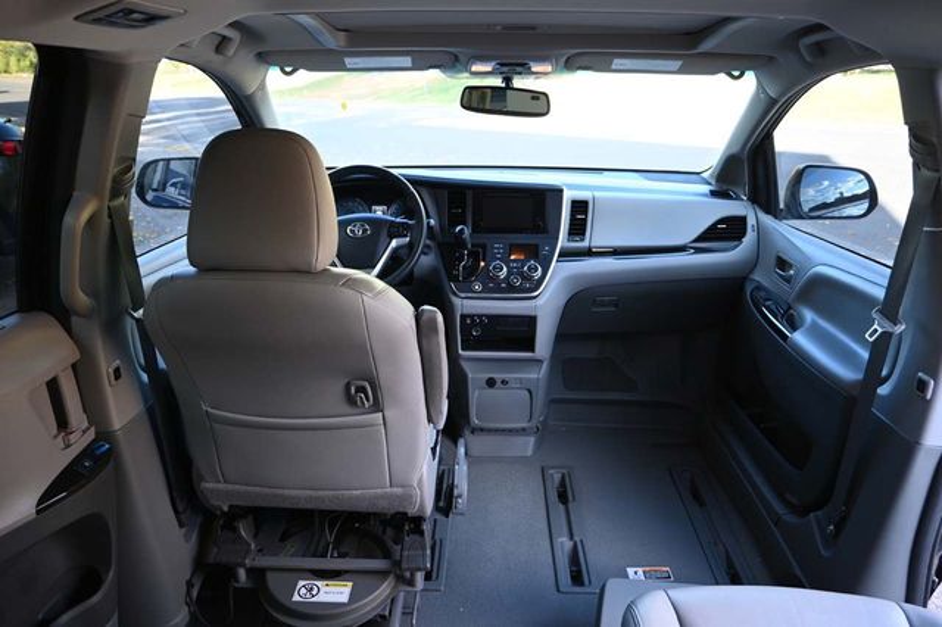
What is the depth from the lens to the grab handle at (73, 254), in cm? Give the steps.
Edges: (83, 193), (75, 315)
Physical size across the line of sight ≈ 21.8 cm
Size in pixels = √((83 - 75)² + (315 - 193)²) = 122 px
Focal length ≈ 630 px
Distance from the camera = focal length × physical size / size in pixels = 630 × 21.8 / 122 = 112.6 cm
